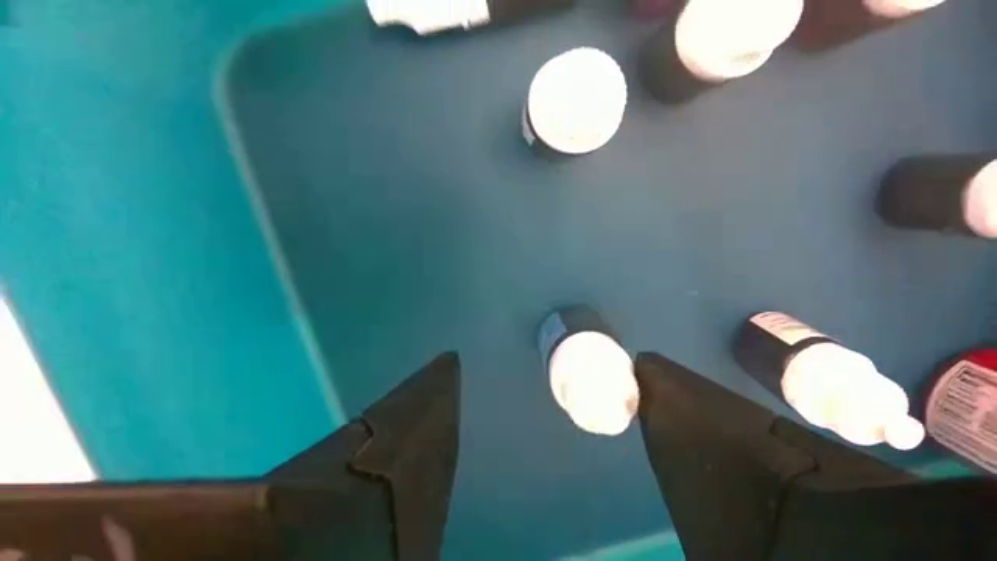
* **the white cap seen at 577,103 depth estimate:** 8.8 centimeters
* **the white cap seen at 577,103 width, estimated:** 1.7 centimeters
